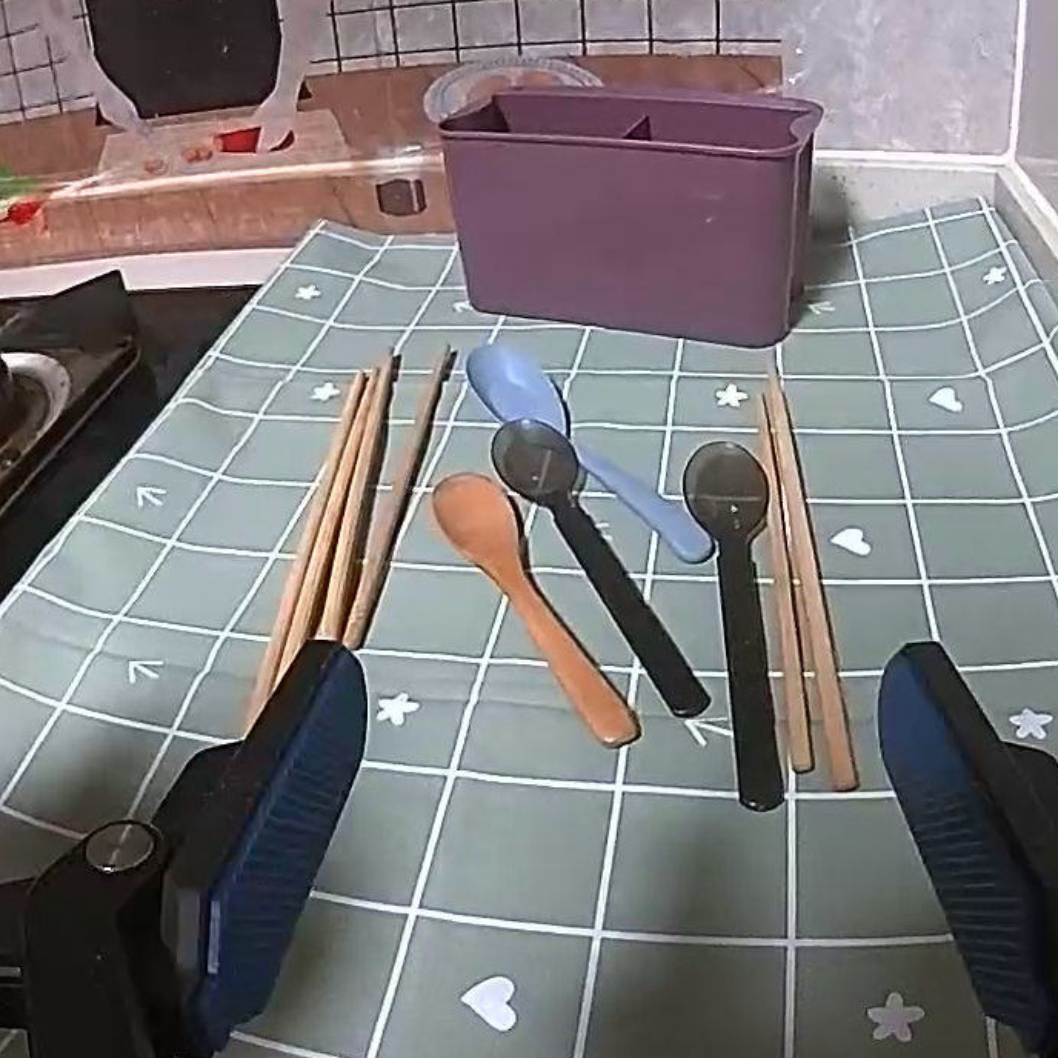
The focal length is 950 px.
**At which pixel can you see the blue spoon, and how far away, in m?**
(519, 386), 0.421 m

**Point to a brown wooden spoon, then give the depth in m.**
(535, 611), 0.314 m

